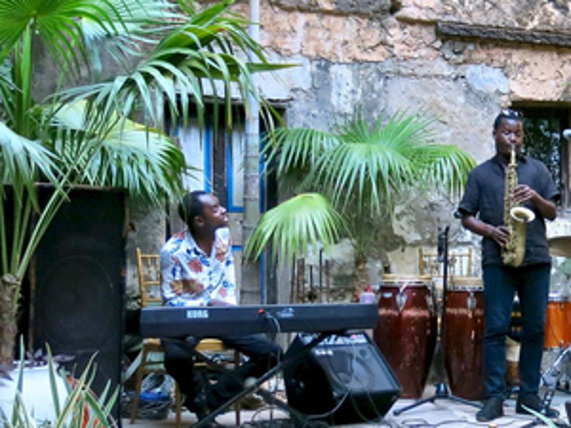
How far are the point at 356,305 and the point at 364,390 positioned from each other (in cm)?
78

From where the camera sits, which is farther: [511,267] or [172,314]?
[511,267]

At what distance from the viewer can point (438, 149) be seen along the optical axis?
7181 mm

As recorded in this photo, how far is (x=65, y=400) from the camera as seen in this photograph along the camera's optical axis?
3.99m

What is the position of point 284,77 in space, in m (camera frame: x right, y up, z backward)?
(0.00, 0.95, -7.56)

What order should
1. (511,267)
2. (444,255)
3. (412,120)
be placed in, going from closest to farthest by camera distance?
1. (511,267)
2. (444,255)
3. (412,120)

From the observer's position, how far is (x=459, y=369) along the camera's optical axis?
613 centimetres

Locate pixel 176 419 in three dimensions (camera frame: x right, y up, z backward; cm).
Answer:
(-54, -104, -559)

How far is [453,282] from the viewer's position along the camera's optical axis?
6173mm

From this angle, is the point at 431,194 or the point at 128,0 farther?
the point at 431,194

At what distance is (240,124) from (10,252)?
321cm

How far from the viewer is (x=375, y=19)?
25.4 ft

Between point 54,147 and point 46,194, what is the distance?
78cm

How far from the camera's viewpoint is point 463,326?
19.9ft

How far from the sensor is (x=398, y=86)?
775cm

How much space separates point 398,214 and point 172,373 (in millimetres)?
2742

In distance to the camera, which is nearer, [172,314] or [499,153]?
[172,314]

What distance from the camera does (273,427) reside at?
5.43 metres

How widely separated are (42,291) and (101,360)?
408 millimetres

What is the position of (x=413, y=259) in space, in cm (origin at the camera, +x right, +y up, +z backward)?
(90, -32, -754)

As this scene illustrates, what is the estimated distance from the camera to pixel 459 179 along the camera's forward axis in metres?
7.22

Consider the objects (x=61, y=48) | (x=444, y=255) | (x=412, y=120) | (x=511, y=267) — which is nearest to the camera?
(x=61, y=48)

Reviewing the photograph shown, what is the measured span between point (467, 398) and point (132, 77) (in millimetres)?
3175
